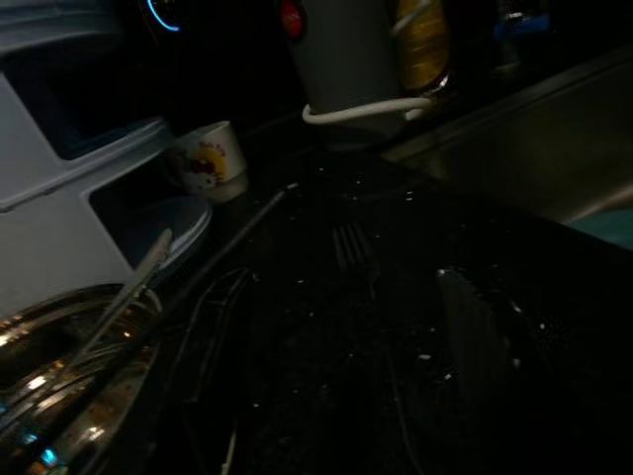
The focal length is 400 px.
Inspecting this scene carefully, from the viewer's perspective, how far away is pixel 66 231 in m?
0.303

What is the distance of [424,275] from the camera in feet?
0.755

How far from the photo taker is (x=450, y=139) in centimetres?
50.3

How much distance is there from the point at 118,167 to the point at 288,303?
19.0 centimetres

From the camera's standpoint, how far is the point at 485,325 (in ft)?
0.273

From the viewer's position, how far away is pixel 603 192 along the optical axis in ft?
1.817

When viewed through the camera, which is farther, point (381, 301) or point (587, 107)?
point (587, 107)

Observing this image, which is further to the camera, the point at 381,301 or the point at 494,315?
the point at 381,301

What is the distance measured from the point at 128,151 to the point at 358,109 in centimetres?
23.7

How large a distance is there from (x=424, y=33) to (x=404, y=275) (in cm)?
40.9

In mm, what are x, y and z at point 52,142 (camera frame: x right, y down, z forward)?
(-194, -64, 294)

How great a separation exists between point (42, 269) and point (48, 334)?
8.9 centimetres

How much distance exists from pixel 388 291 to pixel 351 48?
1.029ft

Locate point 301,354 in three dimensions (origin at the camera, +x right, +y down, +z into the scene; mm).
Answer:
(-9, 64, 205)

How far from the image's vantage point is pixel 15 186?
0.281 meters

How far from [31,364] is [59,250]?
0.340 ft

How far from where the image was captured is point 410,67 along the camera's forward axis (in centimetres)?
54.4

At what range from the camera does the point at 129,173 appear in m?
0.338

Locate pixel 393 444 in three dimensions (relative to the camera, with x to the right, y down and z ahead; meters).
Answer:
(0.028, 0.079, 0.147)

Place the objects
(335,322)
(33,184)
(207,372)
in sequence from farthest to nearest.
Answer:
(33,184) > (335,322) > (207,372)

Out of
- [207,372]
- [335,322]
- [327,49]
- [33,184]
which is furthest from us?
[327,49]

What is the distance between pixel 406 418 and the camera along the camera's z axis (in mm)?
156

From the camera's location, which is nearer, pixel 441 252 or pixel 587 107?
pixel 441 252
